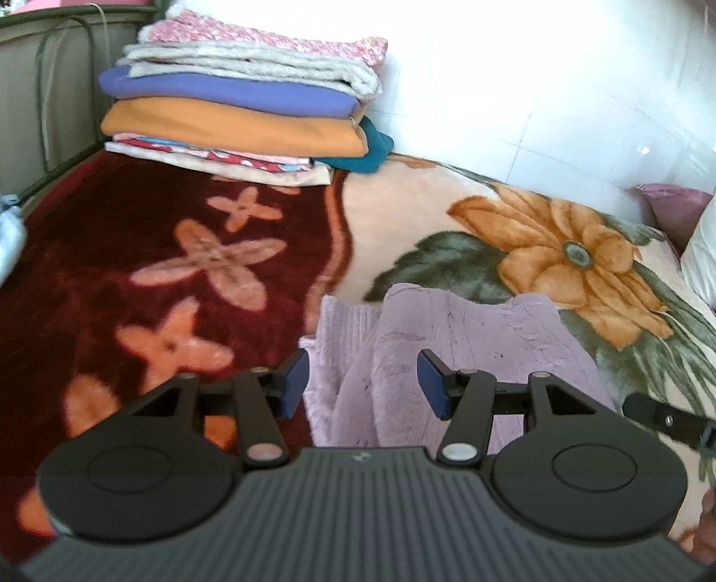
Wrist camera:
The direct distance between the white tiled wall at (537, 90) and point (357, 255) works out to 24.5 in.
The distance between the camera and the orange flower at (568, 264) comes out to 19.6 in.
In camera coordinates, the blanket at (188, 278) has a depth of 11.3 in.
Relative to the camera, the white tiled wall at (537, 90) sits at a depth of 24.2 in.
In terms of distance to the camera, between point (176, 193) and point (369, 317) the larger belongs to point (176, 193).
